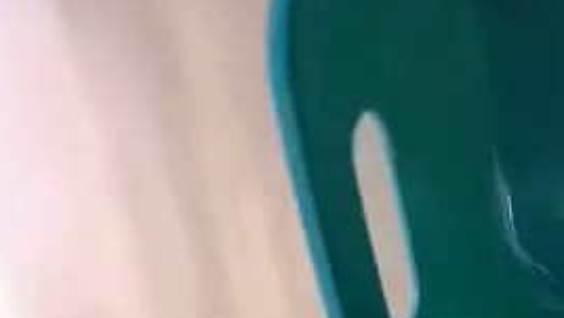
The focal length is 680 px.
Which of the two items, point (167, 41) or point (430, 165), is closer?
point (430, 165)

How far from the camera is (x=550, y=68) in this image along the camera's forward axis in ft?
0.41

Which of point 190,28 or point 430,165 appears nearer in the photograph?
point 430,165

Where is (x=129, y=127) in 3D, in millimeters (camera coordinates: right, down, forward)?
(-34, -7, 165)

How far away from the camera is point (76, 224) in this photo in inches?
7.14

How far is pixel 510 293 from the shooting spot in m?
0.14

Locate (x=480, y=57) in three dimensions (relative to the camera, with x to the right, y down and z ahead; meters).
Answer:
(0.038, -0.019, 0.130)

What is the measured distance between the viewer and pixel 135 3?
0.15 meters

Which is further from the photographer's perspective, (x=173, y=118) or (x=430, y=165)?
(x=173, y=118)

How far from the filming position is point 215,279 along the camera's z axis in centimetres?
17.2

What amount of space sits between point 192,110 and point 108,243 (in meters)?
0.05

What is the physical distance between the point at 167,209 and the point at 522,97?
0.286 ft

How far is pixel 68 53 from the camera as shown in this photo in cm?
16.4

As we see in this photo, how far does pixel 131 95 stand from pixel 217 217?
1.30 inches

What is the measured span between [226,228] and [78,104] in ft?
0.14

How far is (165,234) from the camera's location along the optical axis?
0.567 ft

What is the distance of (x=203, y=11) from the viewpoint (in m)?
0.15

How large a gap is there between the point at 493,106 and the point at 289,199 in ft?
0.17

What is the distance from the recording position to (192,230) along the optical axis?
0.555ft

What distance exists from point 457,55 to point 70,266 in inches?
4.58

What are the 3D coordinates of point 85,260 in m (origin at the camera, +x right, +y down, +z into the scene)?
(-0.050, 0.027, 0.185)
